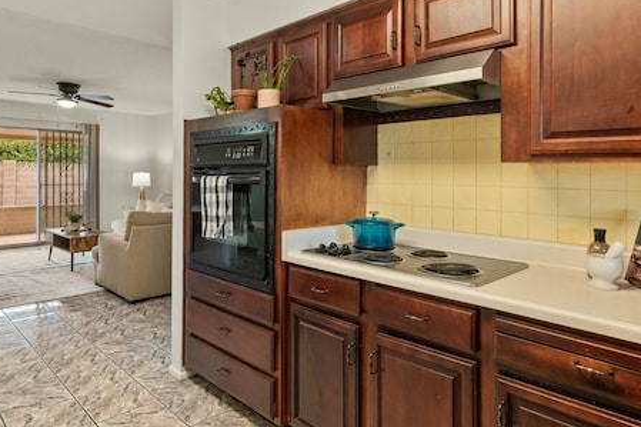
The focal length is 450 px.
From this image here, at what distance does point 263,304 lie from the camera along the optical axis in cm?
217

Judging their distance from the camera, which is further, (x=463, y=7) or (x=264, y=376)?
(x=264, y=376)

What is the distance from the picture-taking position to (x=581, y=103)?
160cm

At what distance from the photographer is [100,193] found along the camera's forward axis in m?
7.80

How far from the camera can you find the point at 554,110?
1.65 meters

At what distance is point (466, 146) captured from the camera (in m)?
2.20

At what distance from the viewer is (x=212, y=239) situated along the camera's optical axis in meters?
2.42

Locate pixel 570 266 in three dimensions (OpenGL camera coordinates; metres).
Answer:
(0.97, -0.21, -1.89)

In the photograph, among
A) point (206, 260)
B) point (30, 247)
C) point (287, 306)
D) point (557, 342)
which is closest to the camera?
point (557, 342)

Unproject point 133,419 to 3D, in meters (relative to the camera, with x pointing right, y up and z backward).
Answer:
(-0.97, -1.06, -2.26)

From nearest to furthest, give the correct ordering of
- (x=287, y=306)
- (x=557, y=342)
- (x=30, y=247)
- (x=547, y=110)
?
(x=557, y=342) < (x=547, y=110) < (x=287, y=306) < (x=30, y=247)

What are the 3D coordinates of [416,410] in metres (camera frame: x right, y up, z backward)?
(0.33, -0.70, -1.65)

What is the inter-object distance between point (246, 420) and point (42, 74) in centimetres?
488

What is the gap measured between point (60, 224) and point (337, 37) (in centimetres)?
725

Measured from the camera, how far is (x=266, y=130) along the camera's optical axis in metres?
2.10

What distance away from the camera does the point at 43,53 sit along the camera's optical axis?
13.8 ft

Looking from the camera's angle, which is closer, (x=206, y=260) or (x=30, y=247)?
(x=206, y=260)

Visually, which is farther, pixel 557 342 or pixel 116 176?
pixel 116 176

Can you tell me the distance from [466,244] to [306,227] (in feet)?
2.45

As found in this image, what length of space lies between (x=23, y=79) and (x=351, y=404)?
18.5ft

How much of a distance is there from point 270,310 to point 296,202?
1.73ft

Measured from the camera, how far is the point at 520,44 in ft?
5.61

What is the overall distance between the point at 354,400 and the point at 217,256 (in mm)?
1040
